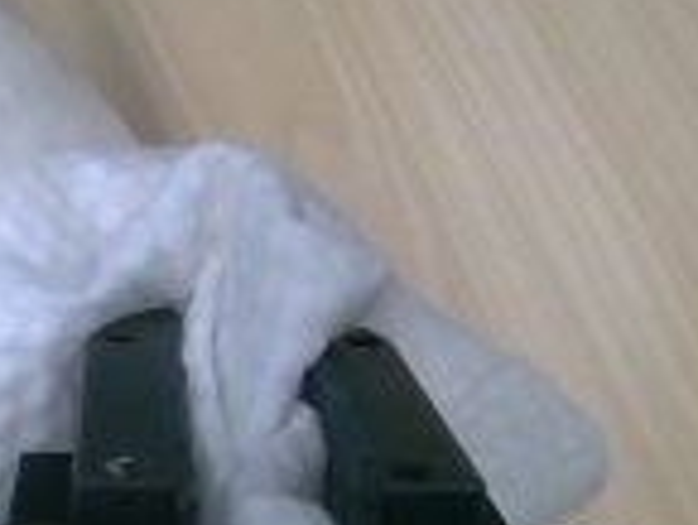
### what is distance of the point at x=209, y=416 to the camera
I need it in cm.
Approx. 9.3 centimetres

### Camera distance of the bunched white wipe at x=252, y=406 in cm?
Approx. 9.5 centimetres

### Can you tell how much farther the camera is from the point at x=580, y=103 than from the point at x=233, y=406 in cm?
Approx. 18.7 centimetres

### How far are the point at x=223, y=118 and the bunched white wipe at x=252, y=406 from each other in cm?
Approx. 18.0 centimetres

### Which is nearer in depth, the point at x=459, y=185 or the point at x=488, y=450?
The point at x=488, y=450

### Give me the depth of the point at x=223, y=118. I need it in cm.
Approx. 26.7 centimetres

